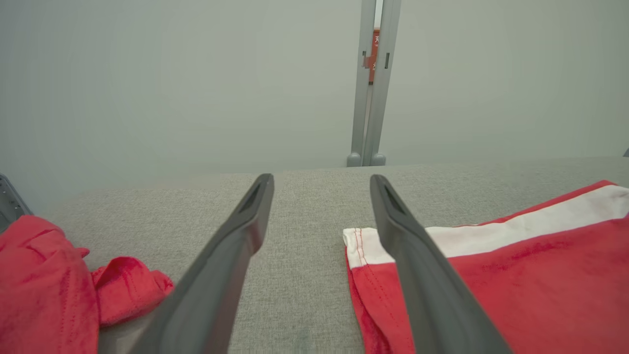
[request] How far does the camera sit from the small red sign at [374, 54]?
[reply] Around 21.6 inches.
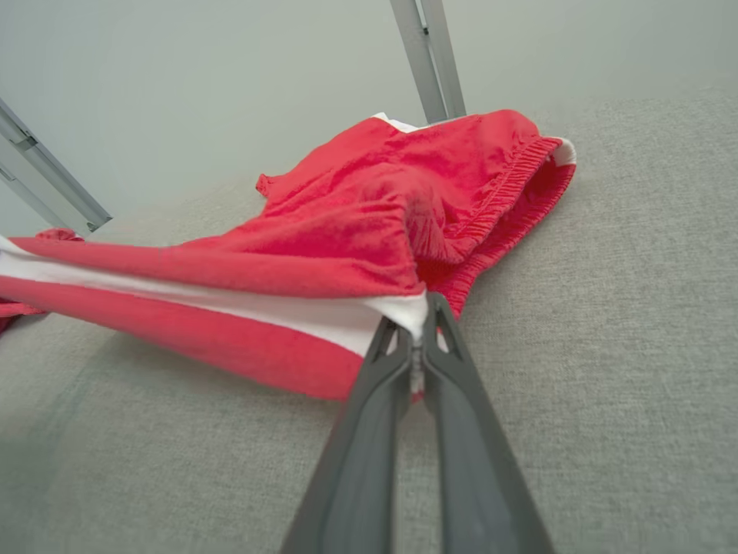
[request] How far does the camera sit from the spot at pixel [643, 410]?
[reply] Around 5.1 inches.
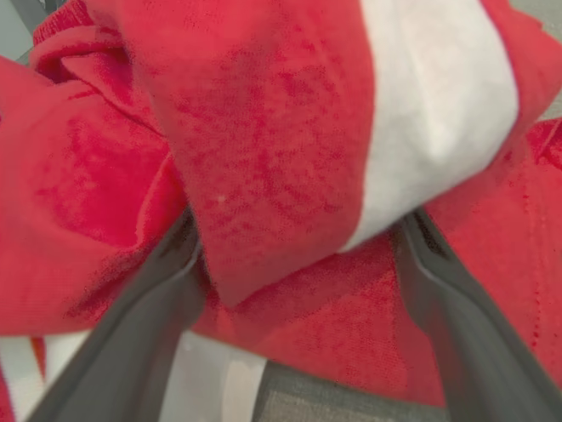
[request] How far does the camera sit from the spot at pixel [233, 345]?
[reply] Around 4.2 inches.
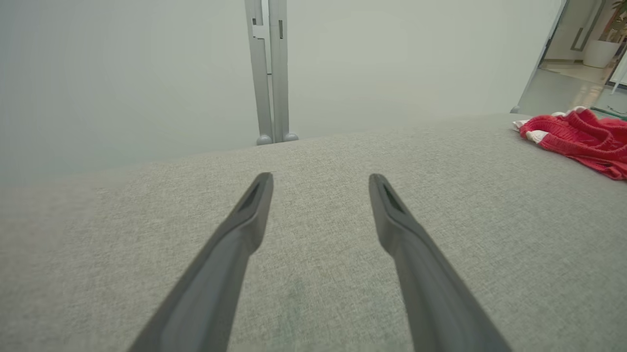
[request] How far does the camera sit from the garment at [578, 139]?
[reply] Around 11.8 inches.
